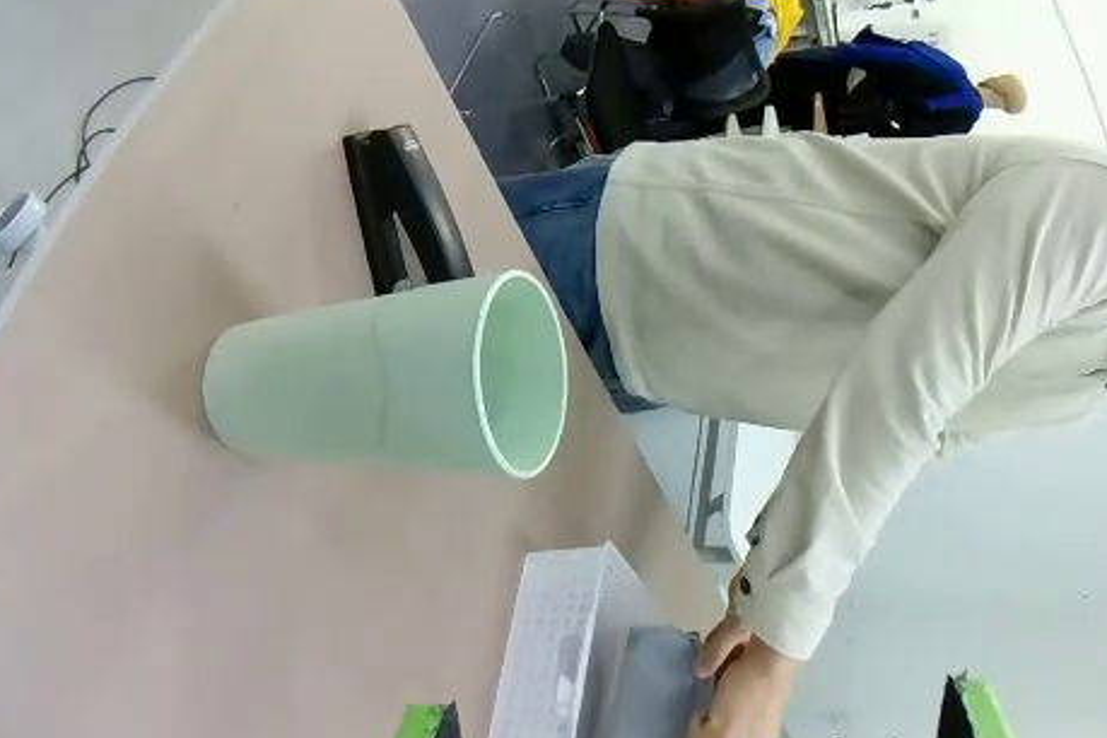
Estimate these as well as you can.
How far should the jaws open to grab the pale green cup? (Unit: centimetres) Tell me briefly. Answer: To grasp the pale green cup, the gripper must open about 7.0 centimeters.
Could you estimate how far the pale green cup is from the camera? (Unit: centimetres) Tell me briefly. Answer: The pale green cup is at a depth of 32.4 centimeters.
How far back from the lens is the black stapler? (Unit: centimetres) Tell me briefly. Answer: Relative to the camera, the black stapler sits at a depth of 48.1 centimeters.
